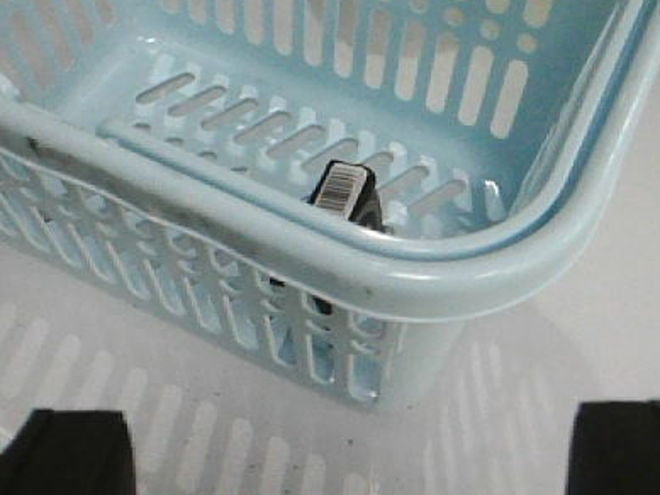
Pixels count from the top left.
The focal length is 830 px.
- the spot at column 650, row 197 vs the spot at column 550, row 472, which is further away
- The spot at column 650, row 197
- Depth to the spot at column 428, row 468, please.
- 38.2 cm
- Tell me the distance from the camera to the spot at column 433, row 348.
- 32.0 cm
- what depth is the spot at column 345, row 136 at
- 47.7 cm
